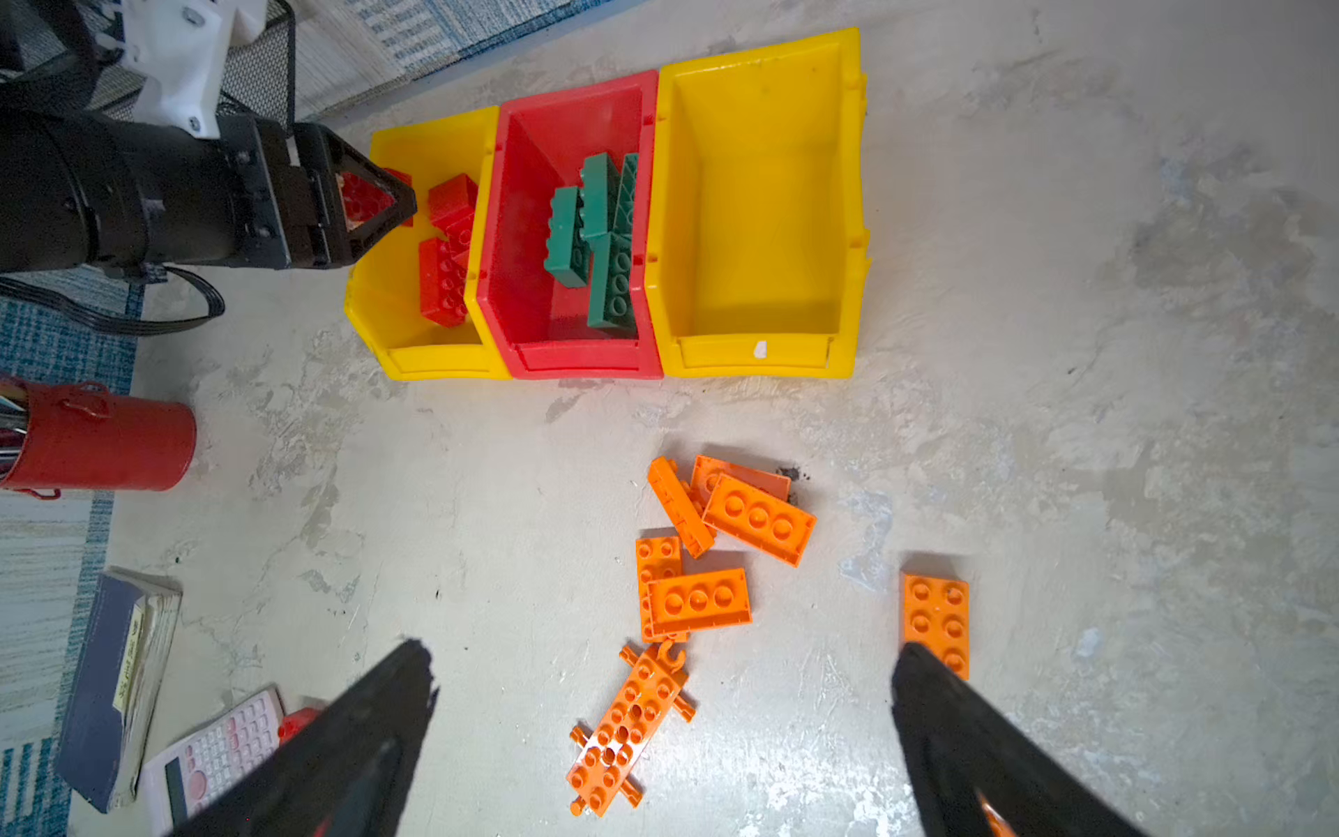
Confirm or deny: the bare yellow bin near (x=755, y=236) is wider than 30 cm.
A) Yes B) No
B
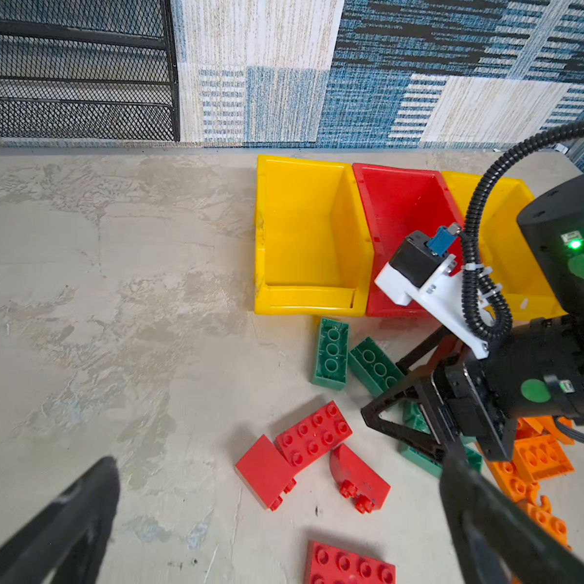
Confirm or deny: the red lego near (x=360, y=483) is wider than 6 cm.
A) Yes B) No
B
